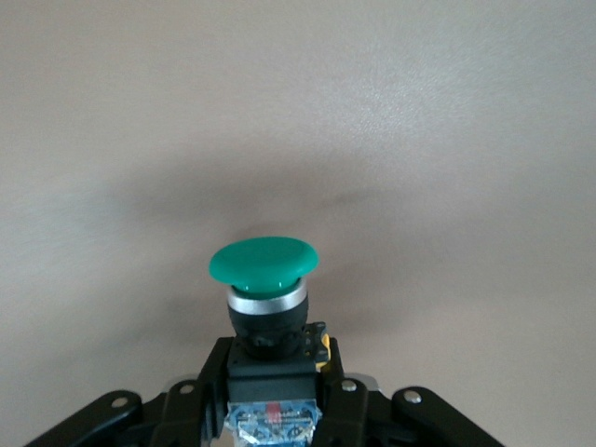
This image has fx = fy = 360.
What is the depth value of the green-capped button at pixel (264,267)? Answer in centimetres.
The camera is 12.4 cm from the green-capped button at pixel (264,267).
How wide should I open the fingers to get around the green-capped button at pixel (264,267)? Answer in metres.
Around 0.038 m, I'd say.
